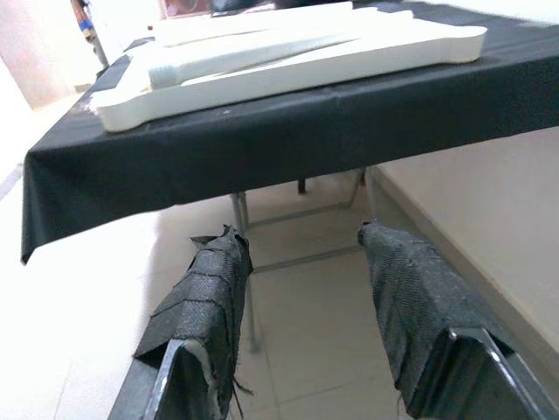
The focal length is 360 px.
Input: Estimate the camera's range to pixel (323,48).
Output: 48 centimetres.
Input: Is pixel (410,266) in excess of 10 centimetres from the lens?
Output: No.
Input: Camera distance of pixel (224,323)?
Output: 7 centimetres.
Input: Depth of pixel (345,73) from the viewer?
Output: 47 centimetres.
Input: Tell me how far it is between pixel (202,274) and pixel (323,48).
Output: 47 centimetres.
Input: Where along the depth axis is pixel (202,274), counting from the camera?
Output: 8 centimetres.
